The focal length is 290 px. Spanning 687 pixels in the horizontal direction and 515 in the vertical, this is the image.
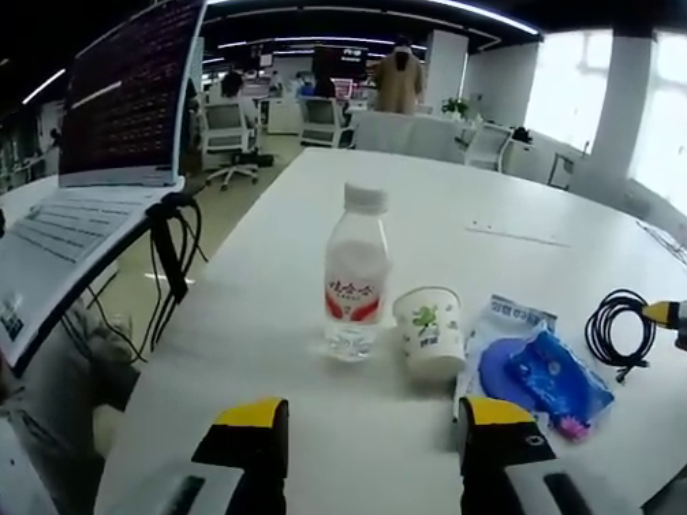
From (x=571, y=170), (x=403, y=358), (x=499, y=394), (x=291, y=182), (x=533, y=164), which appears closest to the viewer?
(x=499, y=394)

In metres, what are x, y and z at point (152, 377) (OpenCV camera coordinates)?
(-0.202, 0.118, 0.231)

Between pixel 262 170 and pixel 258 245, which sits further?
pixel 262 170

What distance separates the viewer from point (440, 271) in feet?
1.367

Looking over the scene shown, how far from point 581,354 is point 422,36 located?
6.642 m

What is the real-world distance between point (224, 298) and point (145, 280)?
1.652m

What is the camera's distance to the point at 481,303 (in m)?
0.356

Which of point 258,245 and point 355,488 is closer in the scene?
point 355,488

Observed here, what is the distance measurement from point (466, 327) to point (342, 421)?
7.44 inches

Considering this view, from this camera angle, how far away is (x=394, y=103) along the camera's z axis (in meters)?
2.371

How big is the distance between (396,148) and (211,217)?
166.7 cm

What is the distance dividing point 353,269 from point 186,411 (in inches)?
7.93

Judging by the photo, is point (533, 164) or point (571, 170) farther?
point (533, 164)

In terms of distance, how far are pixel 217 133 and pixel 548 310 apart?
2.832 m

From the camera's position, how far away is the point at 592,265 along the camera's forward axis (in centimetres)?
47.4

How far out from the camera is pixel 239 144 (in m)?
2.473

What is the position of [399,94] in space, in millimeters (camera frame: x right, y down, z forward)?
(476, -1512, 2333)

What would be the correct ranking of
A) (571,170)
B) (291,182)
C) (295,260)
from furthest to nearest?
(571,170) > (291,182) > (295,260)

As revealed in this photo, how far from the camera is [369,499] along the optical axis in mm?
159

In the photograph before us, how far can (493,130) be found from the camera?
2093 millimetres

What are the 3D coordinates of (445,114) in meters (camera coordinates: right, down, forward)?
(1.248, -1.849, 3.183)

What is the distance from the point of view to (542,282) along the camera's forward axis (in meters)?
0.408

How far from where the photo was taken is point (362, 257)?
0.209 m
